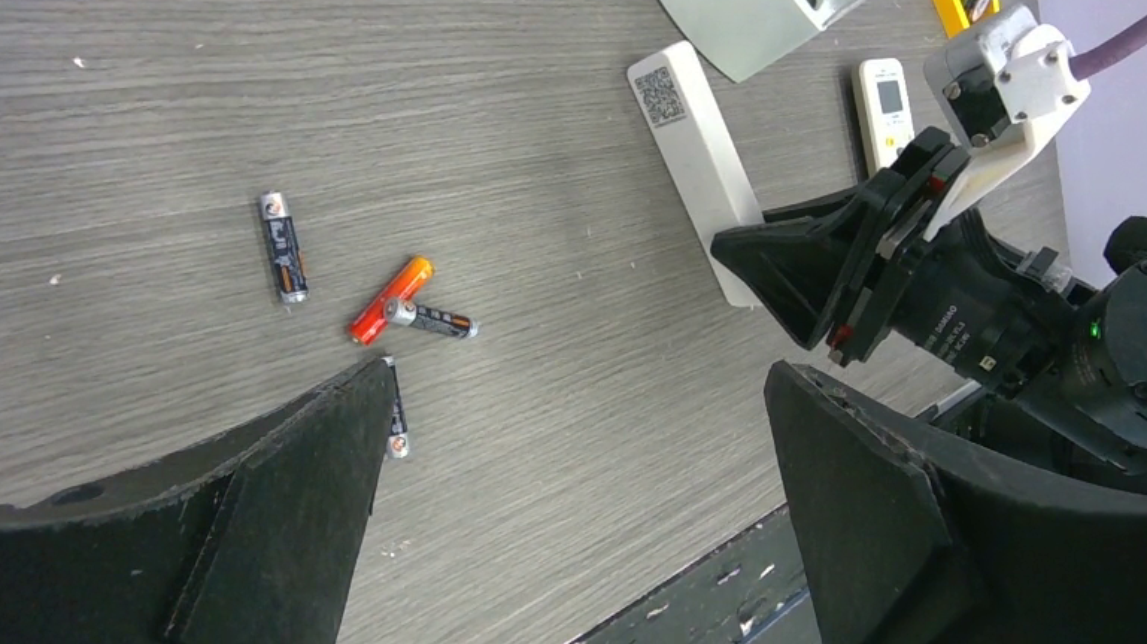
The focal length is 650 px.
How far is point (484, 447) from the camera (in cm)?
29.2
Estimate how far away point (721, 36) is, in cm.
36.3
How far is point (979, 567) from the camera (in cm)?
7.2
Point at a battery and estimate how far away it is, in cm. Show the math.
Pixel: (279, 227)
Opposite edges: (271, 191), (295, 302)
Apparent size = √((295 - 271)² + (302 - 191)²) = 114 px
Physical size ≈ 4.2 cm
Distance from the camera = focal length · physical size / apparent size = 650 · 4.2 / 114 = 23.9 cm
